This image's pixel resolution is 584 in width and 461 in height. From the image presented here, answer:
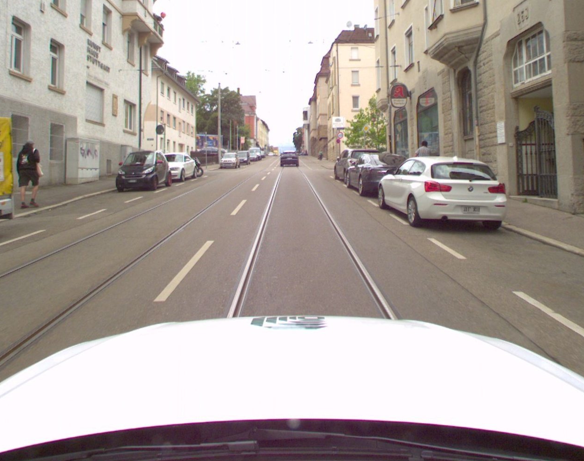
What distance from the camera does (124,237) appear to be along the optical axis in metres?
8.11

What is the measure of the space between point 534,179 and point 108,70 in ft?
63.0

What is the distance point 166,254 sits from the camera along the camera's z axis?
679 centimetres

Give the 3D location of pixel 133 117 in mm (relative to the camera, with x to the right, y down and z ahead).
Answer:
(-9403, -6584, 25688)

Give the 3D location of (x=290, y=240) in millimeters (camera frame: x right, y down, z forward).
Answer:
(-42, 120, 7678)

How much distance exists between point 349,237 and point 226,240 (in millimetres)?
2082

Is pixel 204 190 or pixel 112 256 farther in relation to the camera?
pixel 204 190

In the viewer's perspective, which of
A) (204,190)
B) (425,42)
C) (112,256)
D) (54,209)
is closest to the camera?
(112,256)

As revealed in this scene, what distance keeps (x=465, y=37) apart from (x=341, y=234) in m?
9.28

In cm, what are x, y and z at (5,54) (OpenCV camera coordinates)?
(-912, -549, 1334)

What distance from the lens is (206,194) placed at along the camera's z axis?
15.4 meters

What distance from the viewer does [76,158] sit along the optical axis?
17.5 meters

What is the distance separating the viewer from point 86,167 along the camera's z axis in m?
18.4

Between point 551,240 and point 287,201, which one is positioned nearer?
point 551,240

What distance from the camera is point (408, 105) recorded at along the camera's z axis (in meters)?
21.7

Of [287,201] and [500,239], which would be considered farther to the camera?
[287,201]

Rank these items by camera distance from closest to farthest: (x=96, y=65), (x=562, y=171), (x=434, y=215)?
(x=434, y=215) → (x=562, y=171) → (x=96, y=65)

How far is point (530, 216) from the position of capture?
9924 millimetres

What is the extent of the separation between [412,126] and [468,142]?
6.12m

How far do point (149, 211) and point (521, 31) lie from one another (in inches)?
413

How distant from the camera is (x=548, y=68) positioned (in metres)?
10.4

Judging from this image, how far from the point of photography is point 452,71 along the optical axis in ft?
52.0

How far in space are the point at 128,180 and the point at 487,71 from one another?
42.2 feet
